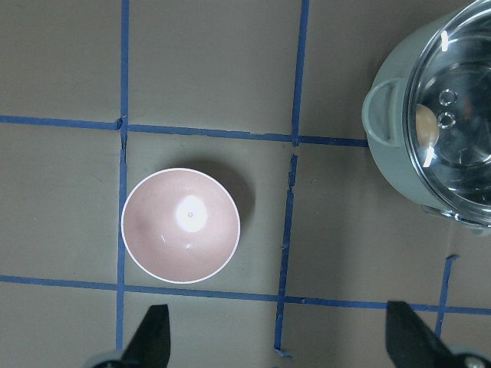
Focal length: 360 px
gripper to the lid: go left or go right? Tell me briefly. Right, judging by the image.
How far away along the pointing direction is the pot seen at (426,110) from the gripper fingertips in centimetres? Tell me briefly. Around 27.2 centimeters to go.
Compute the lateral displacement of the pot from the center of the fingertips. (Unit: centimetres) Tell me briefly. 19.5 centimeters right or so.
How far does the tan egg sit to either side of the jaws in centimetres? Tell me briefly. Best guess: 19.4 centimeters right.
up or down, gripper frame, gripper line to the pot, how far
(Unit: centimetres) Tell me briefly. You need 11.5 centimeters up.
The tan egg relative to the end effector axis, up/down, as seen from the wrist camera in centimetres? Tell me briefly. Approximately 9.7 centimeters up.
